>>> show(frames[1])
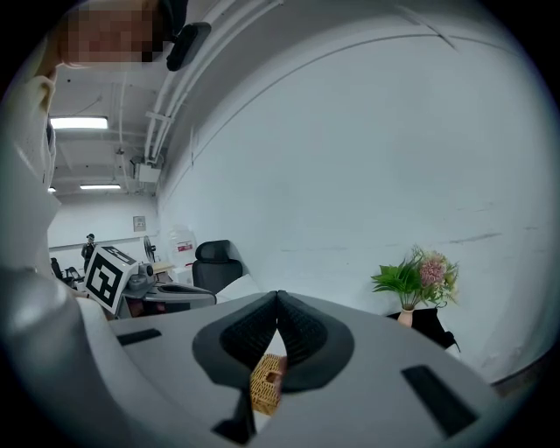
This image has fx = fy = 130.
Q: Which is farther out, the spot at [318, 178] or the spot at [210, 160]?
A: spot at [210, 160]
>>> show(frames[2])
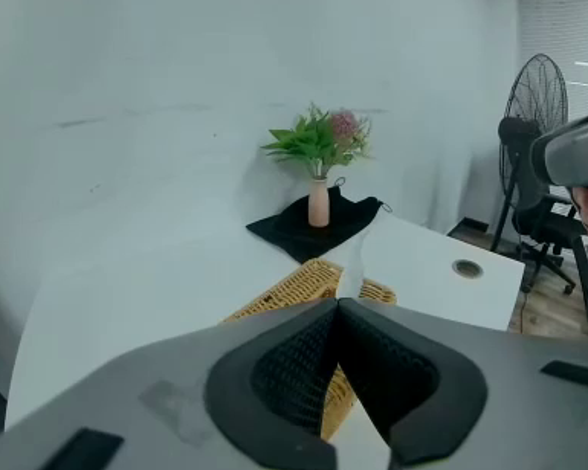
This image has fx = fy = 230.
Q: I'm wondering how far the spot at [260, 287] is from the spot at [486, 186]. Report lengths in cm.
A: 236.5
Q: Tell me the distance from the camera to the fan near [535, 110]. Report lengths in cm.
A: 59.1
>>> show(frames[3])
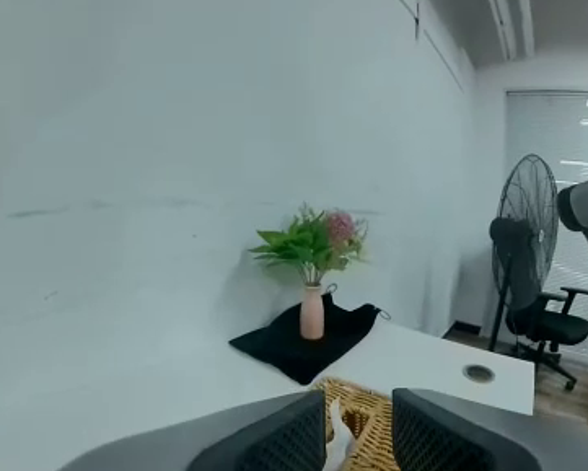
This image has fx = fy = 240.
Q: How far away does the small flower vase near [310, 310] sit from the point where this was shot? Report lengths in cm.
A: 54.4
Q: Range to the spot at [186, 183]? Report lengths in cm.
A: 47.8
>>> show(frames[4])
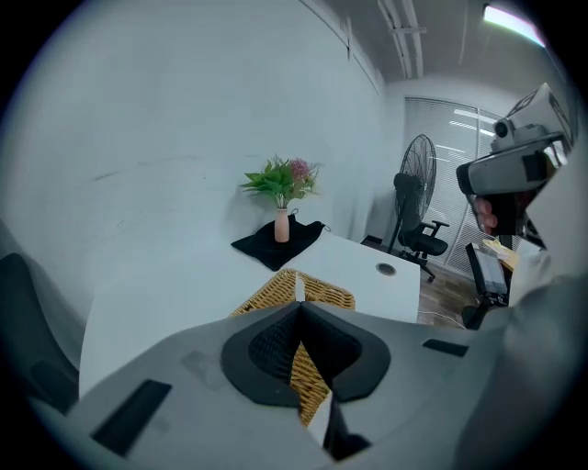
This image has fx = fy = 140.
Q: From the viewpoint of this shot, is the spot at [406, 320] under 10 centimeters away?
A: No
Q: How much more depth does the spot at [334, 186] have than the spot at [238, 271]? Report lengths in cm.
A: 57.0
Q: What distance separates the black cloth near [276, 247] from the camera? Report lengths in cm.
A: 45.8
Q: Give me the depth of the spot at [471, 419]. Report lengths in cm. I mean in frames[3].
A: 4.7
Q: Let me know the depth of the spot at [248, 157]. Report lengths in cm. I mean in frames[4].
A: 43.7
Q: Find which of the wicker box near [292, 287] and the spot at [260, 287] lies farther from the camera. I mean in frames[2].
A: spot at [260, 287]
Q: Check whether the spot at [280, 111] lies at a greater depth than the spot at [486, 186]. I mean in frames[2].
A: No
